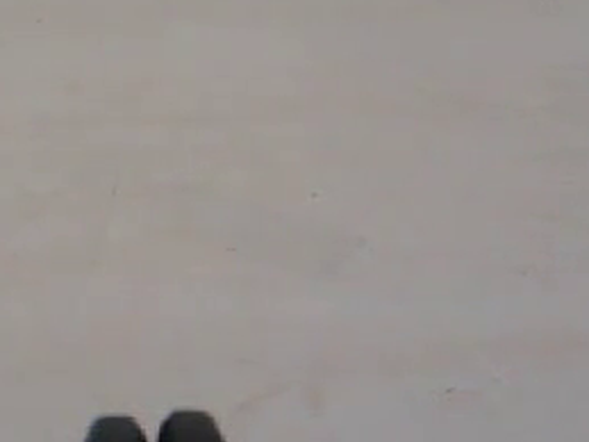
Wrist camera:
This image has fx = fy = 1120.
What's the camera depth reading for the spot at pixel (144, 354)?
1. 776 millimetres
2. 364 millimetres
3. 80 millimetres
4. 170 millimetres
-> 2. 364 millimetres
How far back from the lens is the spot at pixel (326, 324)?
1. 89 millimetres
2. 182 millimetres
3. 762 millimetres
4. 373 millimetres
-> 4. 373 millimetres
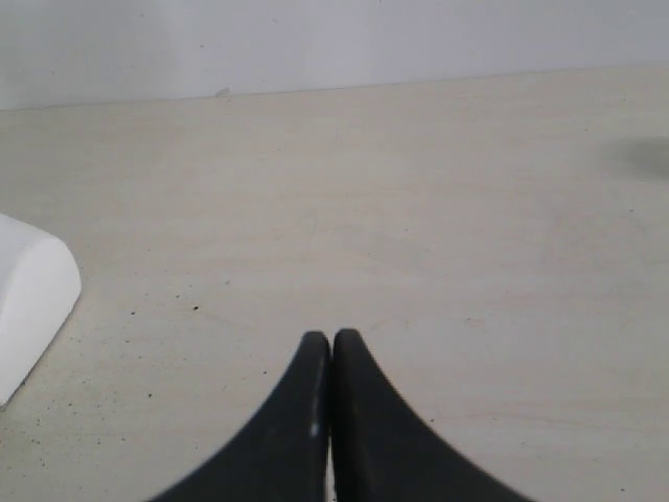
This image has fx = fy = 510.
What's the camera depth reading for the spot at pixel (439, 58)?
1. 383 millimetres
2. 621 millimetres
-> 2. 621 millimetres
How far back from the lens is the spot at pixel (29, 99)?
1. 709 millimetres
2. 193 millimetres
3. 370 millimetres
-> 1. 709 millimetres
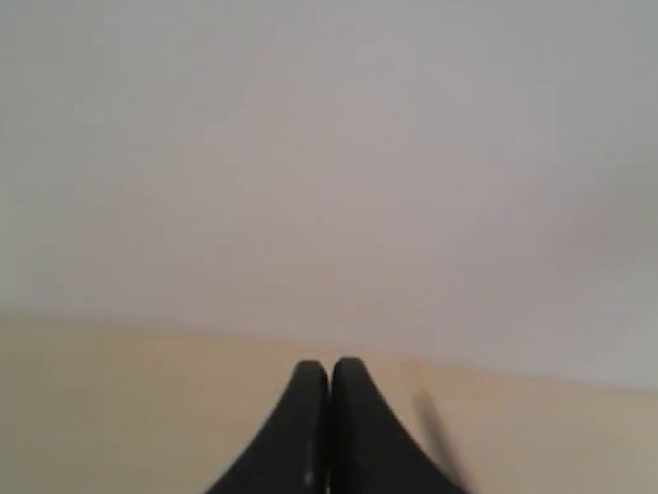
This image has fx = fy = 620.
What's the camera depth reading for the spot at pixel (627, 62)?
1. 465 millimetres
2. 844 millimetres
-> 1. 465 millimetres
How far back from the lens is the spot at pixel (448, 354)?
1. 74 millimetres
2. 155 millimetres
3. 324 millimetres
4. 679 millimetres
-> 4. 679 millimetres
